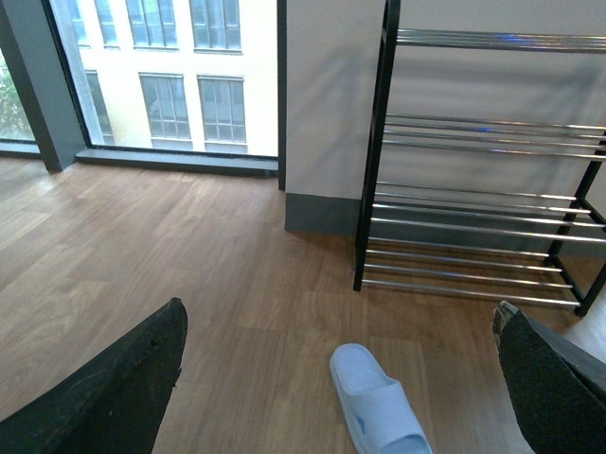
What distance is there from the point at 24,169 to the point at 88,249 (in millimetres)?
731

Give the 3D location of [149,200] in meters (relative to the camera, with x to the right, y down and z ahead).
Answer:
(-0.492, -0.101, 1.210)

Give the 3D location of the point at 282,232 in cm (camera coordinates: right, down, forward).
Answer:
(-5.4, 0.2, 104.9)

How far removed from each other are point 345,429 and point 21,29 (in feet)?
5.018

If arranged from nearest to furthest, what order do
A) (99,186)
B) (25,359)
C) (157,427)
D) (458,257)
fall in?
(157,427)
(25,359)
(458,257)
(99,186)

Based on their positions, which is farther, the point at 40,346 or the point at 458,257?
the point at 458,257

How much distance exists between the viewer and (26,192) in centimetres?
125.3

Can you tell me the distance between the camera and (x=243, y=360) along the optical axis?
2.240 ft

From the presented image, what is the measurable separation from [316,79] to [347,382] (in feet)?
2.030

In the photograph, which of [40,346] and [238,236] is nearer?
[40,346]

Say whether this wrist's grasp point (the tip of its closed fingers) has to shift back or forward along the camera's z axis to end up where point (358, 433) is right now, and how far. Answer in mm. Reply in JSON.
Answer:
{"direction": "forward", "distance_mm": 438}

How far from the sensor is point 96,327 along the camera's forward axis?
746 millimetres

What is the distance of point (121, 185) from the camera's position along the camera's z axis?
129.9 centimetres

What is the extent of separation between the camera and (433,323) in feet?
2.484

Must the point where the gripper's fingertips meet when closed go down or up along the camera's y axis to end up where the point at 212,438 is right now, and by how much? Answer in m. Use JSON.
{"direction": "down", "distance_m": 0.292}

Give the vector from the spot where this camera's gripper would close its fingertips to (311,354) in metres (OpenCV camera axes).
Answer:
(0.009, 0.205, 0.593)

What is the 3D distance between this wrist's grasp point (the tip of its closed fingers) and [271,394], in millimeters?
587

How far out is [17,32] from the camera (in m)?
1.224

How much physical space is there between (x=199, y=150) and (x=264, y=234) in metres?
0.818

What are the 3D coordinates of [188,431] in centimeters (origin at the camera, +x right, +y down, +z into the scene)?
(-17.3, 30.6, 57.3)

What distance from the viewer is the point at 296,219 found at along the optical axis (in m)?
1.049

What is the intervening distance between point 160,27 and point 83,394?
1679 millimetres

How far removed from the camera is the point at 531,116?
31.00 inches

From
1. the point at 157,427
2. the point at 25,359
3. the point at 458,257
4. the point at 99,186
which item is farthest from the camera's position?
the point at 99,186

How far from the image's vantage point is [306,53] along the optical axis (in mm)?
797

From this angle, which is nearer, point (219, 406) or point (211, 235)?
point (219, 406)

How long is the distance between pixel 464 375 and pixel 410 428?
0.675 feet
